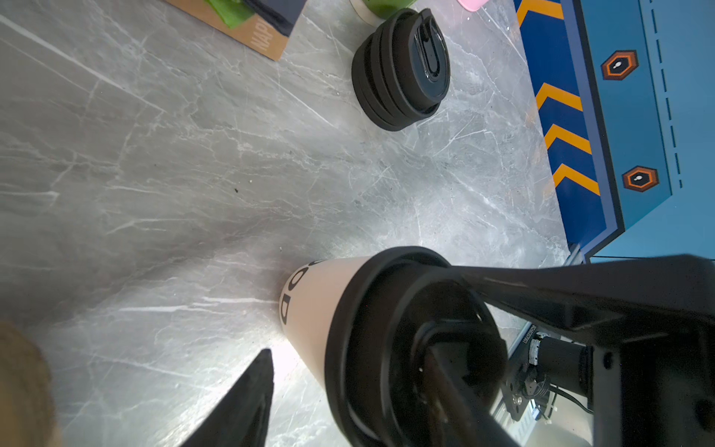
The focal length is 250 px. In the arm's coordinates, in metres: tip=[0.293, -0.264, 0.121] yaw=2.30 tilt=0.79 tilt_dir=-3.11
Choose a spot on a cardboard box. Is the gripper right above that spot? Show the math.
Cardboard box: pixel (254, 33)
Where the gripper would land: (346, 363)
Gap right in the image ≈ -0.019 m
Gap up in the image ≈ 0.182 m
Image right, in the arm's axes = (cos(yaw), sin(yaw)) = (cos(2.30), sin(2.30)) = (-0.666, 0.746)
Image up, in the arm's axes = (-sin(yaw), cos(yaw)) = (-0.746, -0.666)
Move = gap right × image right + gap up × image up = -0.019 × (-0.666, 0.746) + 0.182 × (-0.746, -0.666) = (-0.123, -0.135) m
Target = tip + move = (0.293, -0.264) + (-0.123, -0.135) = (0.170, -0.399) m
Distance to move = √((-0.123)² + (-0.135)²) = 0.183 m
Lined up (within 0.02 m)? 0.183 ≥ 0.02, so no
